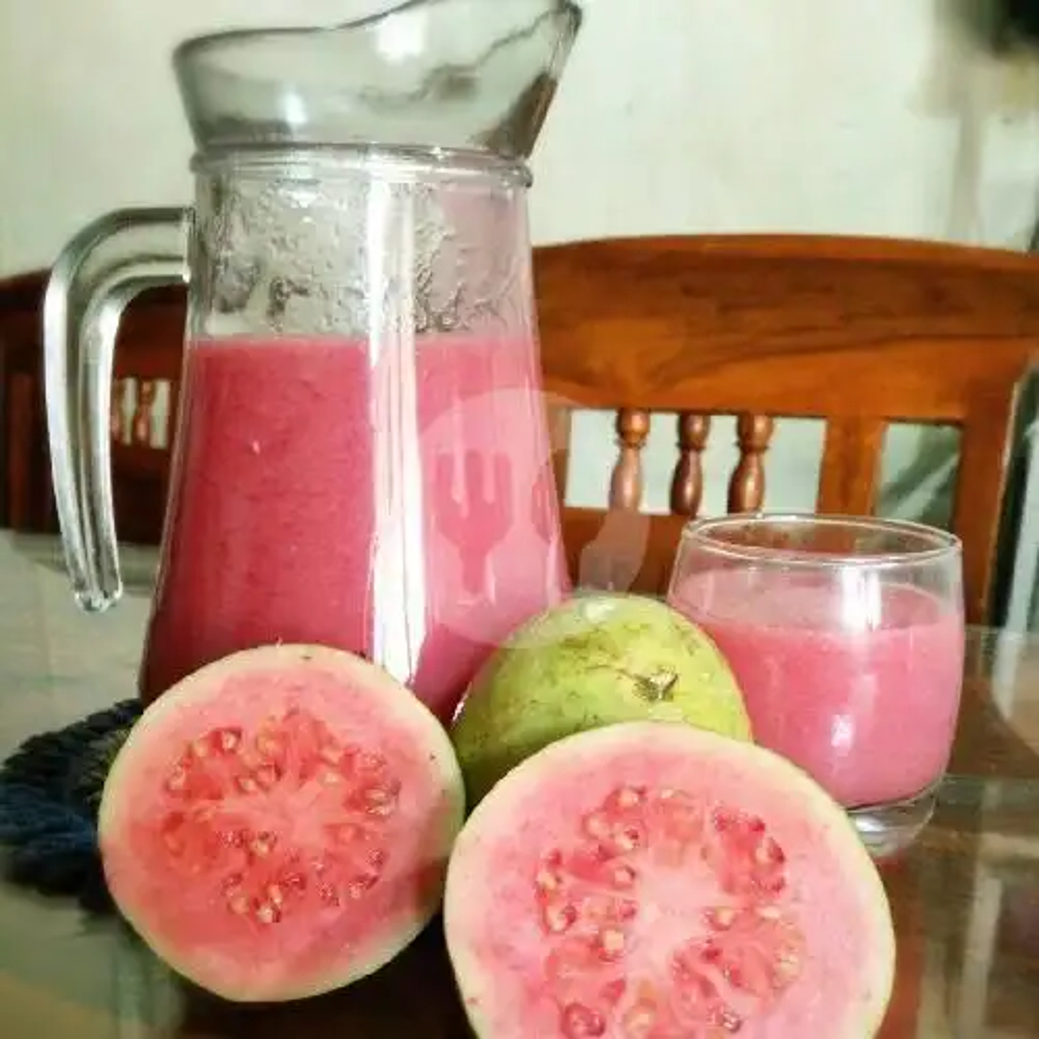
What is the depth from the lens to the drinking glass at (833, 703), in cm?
54.3
